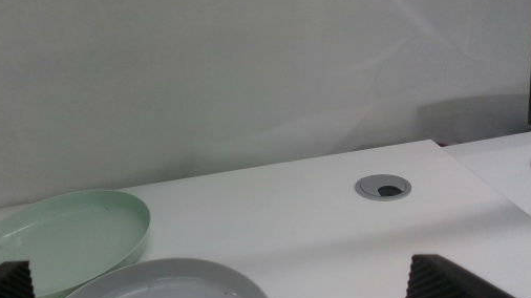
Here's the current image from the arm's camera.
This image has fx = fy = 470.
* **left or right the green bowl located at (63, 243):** left
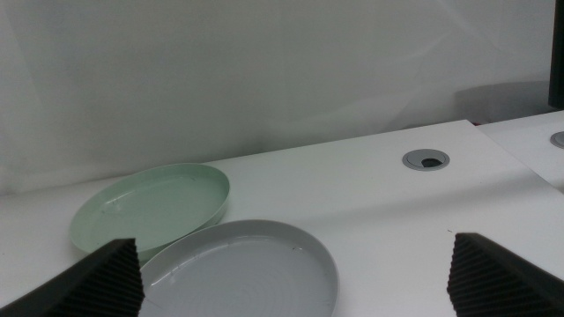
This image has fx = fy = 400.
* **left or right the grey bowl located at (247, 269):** left
